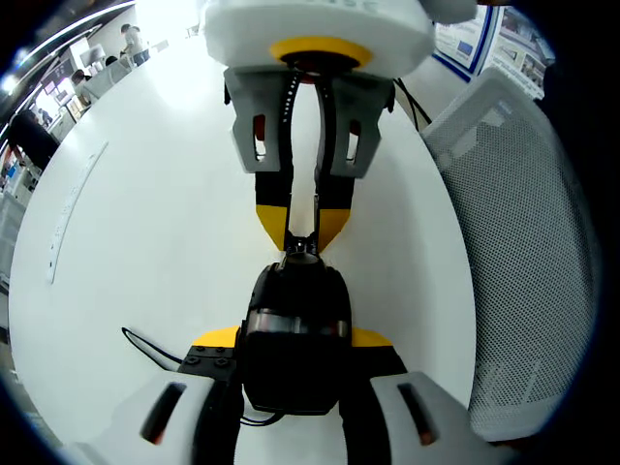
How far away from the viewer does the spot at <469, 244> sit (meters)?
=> Around 0.195 meters.
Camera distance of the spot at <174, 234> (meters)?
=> Estimated at 0.165 meters.
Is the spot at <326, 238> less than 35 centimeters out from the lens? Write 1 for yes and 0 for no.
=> 1
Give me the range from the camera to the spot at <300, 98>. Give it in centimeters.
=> Roughly 26.4 centimeters from the viewpoint.
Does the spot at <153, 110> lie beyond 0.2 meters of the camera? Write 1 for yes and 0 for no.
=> 1
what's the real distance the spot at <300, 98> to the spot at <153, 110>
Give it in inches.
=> Approximately 11.6 inches.
